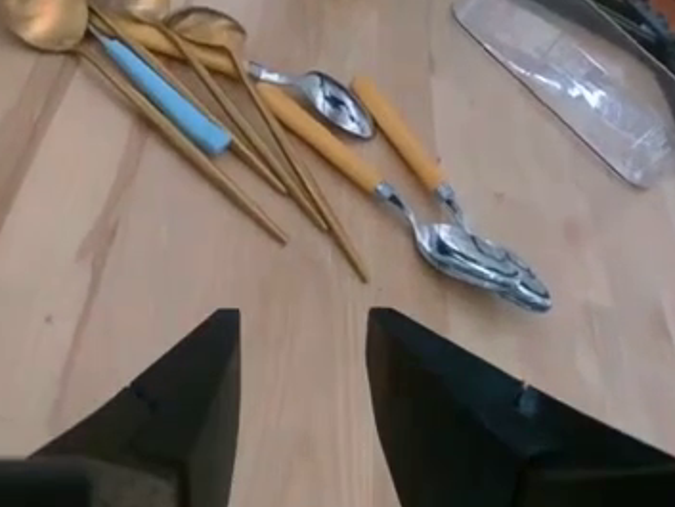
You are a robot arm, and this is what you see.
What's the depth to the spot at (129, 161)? 29.8 centimeters
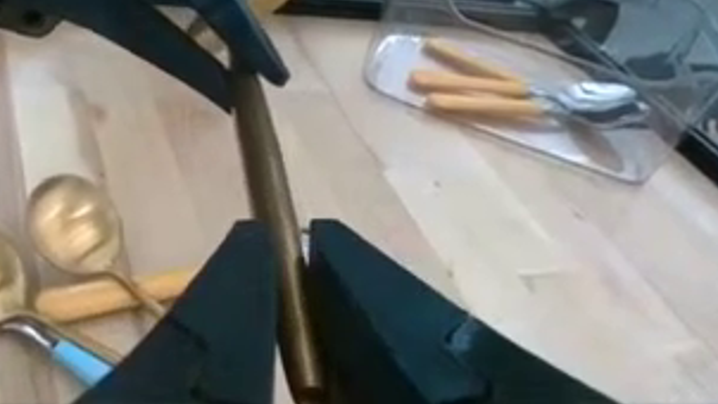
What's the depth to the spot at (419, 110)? 60.8 centimeters
